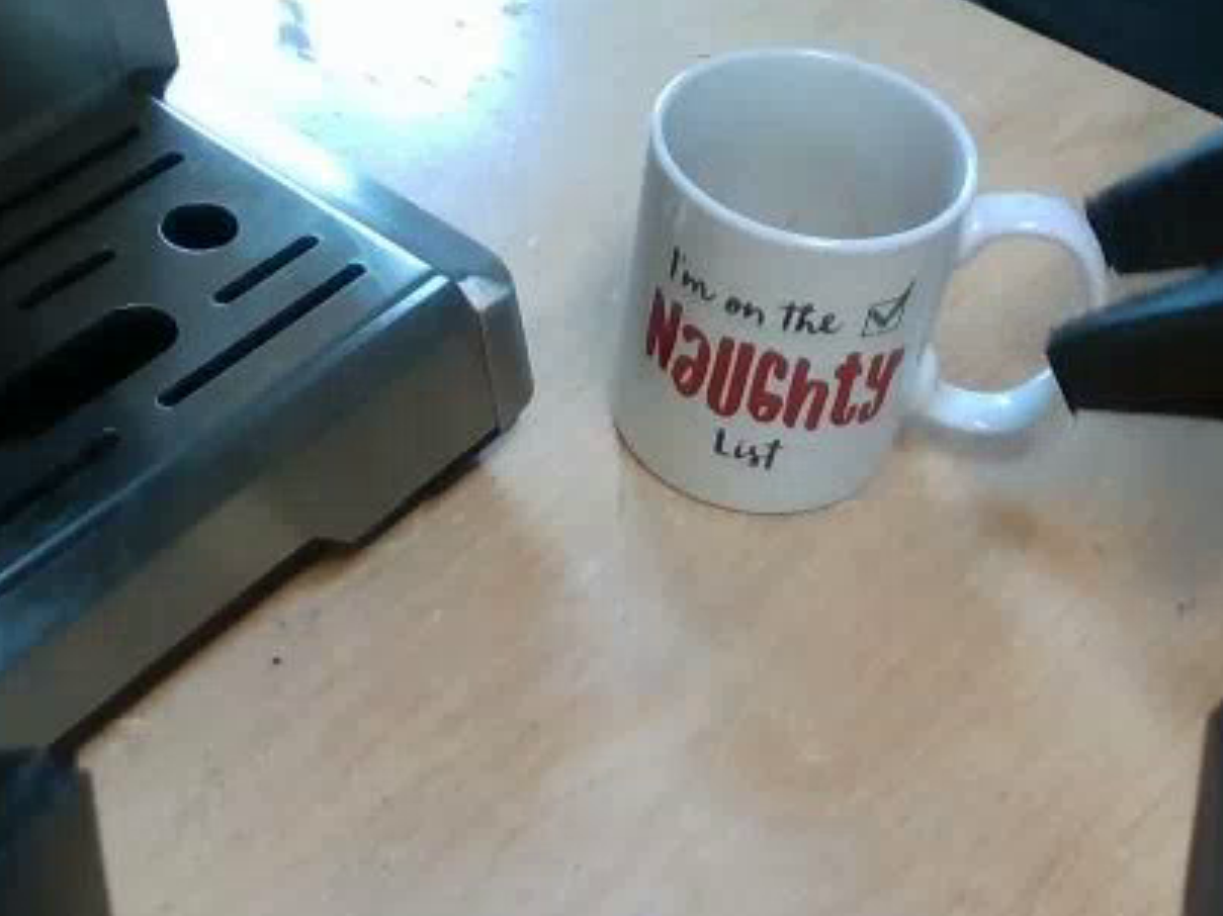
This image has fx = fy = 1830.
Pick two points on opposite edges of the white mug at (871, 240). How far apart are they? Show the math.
Physical size ~ 11.2 cm
Edges: (833, 504), (895, 75)
Size in pixels = sqrt((895 - 833)**2 + (504 - 75)**2) = 433 px
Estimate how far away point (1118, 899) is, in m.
0.415
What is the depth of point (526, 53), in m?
0.628
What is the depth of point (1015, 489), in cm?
50.3
